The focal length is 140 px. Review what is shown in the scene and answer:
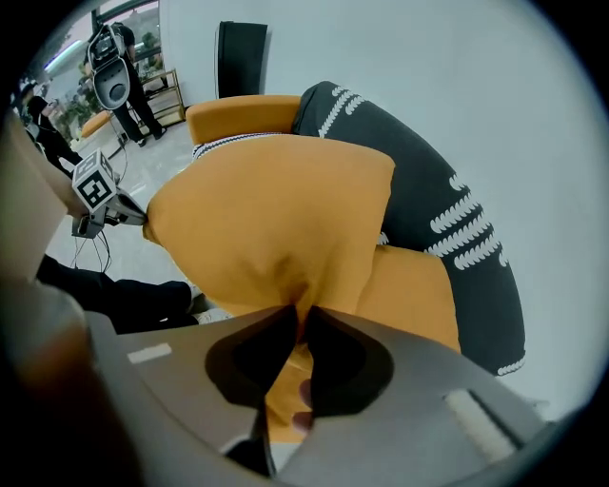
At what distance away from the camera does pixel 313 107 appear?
544 mm

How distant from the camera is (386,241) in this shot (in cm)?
48.1

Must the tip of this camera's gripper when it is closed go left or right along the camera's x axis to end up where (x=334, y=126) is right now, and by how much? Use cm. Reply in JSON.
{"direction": "right", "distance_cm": 12.9}

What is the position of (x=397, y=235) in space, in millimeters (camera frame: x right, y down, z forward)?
(312, -17, 442)

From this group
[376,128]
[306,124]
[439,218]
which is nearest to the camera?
[439,218]

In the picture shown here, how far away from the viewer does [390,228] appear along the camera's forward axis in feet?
1.502

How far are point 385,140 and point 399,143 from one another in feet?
0.155

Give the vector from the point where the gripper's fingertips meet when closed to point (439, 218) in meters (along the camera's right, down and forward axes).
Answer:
(0.393, -0.117, 0.219)

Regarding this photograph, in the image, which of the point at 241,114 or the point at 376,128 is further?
the point at 241,114

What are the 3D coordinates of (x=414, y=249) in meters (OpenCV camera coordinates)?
(0.355, 0.030, 0.404)

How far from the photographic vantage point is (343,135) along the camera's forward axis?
495 mm

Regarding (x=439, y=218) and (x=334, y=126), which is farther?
(x=334, y=126)

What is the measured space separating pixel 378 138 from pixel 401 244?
37.4 cm

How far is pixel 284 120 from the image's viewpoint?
0.612 m

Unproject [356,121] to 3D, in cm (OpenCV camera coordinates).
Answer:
(19.2, -44.9, 43.4)

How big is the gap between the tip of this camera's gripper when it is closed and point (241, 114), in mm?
775

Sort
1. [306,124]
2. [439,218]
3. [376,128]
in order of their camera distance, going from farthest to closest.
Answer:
[306,124] → [376,128] → [439,218]

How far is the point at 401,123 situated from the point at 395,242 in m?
0.411

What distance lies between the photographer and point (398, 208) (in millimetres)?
419

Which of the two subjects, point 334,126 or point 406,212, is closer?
point 406,212

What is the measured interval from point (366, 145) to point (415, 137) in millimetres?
168

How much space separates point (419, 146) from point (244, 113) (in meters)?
0.701

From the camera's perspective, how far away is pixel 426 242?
36.6 cm

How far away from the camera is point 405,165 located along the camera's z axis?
14.31 inches

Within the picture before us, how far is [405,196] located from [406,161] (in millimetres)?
111

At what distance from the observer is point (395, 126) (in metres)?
0.353
